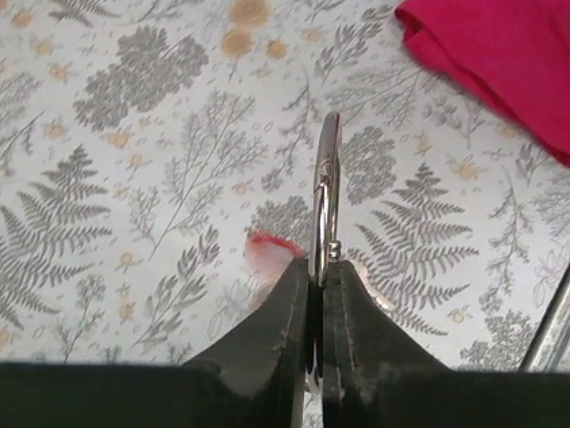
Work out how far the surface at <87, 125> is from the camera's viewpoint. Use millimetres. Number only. 481
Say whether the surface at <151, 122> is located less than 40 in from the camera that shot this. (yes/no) yes
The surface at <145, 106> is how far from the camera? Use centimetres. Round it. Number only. 48
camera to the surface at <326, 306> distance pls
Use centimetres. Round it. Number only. 10
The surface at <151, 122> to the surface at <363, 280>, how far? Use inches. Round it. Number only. 9
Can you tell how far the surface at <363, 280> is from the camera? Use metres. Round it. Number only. 0.42
